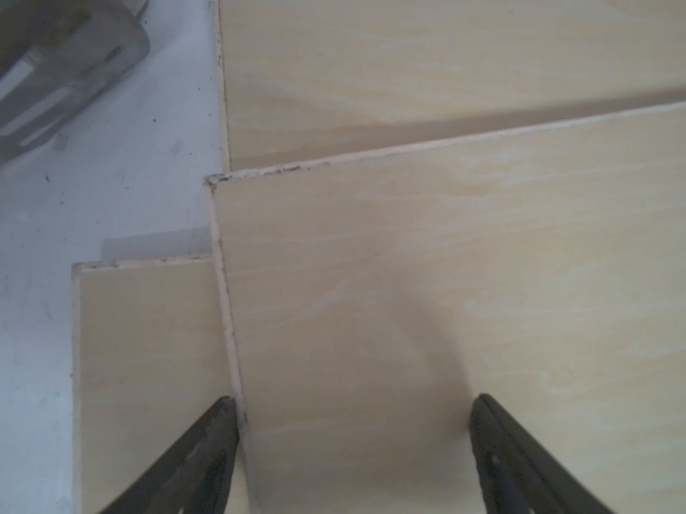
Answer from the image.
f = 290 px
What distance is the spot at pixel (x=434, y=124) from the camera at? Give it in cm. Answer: 11.6 cm.
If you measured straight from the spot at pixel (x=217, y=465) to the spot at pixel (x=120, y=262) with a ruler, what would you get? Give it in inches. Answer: 3.0 in.
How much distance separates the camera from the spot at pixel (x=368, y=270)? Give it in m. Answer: 0.106 m.
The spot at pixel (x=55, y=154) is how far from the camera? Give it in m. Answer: 0.108 m.
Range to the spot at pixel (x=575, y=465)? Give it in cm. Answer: 10.6 cm.
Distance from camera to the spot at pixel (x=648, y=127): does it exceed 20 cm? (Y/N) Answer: N.
